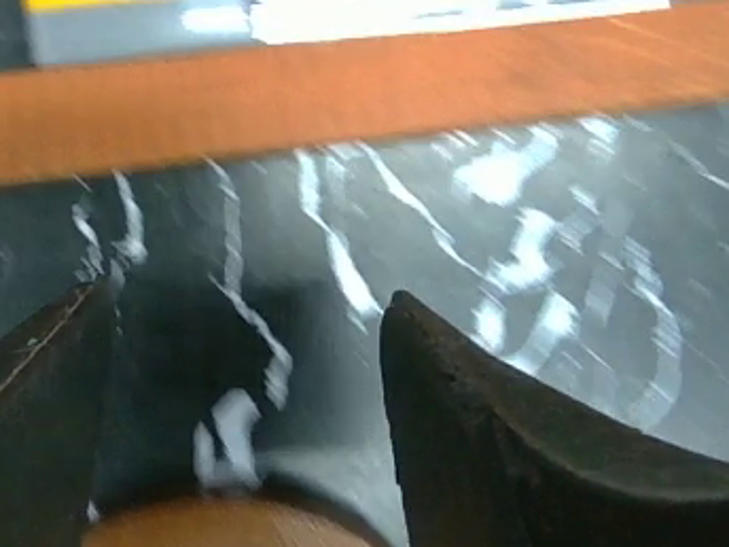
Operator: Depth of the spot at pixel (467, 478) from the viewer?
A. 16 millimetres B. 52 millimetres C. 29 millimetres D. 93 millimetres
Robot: D
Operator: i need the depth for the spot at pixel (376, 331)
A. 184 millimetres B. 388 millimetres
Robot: A
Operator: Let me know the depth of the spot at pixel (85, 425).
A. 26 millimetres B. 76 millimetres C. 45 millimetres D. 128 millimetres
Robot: D
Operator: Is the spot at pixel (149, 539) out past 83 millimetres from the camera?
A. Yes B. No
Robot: A
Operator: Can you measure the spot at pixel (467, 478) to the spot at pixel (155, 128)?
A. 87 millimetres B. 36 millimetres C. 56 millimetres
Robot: A
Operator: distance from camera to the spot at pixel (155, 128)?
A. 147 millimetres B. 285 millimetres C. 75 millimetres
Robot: A
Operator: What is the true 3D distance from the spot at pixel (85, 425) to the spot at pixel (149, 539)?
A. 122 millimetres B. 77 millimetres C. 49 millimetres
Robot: C
